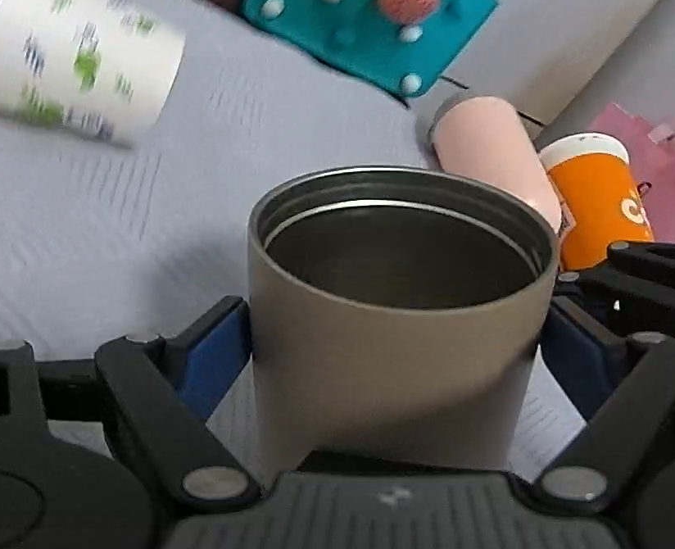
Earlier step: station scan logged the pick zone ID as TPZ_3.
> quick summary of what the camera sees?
A black gripper with blue pads holds an open tan metal cup over a pale cloth, with a patterned white cup, a pink container, an orange cup and a teal item with white knobs behind it.
> What depth does the camera see the tan cup at pixel (396, 313) at? Tell me briefly.
Around 11.2 centimeters.
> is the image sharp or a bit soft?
a bit soft
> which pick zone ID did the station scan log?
TPZ_3
